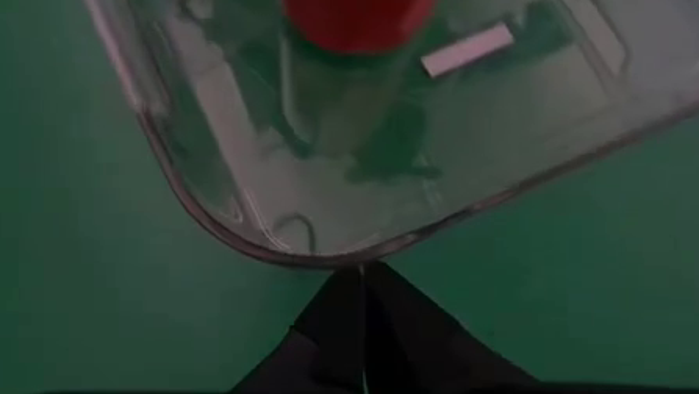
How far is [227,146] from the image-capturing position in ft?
0.660

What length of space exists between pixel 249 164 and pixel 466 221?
3.45 inches

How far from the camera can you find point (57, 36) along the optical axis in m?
0.206

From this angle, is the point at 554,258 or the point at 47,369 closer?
the point at 47,369

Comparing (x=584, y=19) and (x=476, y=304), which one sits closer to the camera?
(x=476, y=304)

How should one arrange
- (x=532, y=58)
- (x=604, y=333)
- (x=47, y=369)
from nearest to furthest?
(x=47, y=369), (x=604, y=333), (x=532, y=58)

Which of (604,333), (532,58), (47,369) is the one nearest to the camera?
(47,369)

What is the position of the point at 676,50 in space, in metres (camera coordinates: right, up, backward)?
(0.140, 0.063, -0.234)

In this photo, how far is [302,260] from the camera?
0.632 ft

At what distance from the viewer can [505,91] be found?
0.220m

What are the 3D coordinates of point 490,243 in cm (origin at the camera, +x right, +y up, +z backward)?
(5.3, -1.8, -20.2)

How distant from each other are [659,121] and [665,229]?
0.150 ft

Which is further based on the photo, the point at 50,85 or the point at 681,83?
the point at 681,83

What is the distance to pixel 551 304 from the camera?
19.8cm

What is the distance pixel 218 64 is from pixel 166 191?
5.8 centimetres

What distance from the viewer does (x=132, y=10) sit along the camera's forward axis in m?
0.213

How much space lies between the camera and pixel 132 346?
0.178m

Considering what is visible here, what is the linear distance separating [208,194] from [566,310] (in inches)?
5.59

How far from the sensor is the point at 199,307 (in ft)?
0.604

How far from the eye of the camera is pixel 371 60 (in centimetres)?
21.8

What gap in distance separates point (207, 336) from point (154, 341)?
0.019m

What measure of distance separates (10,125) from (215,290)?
0.356 feet

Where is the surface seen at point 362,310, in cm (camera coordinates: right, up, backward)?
(0.2, -1.8, -8.3)
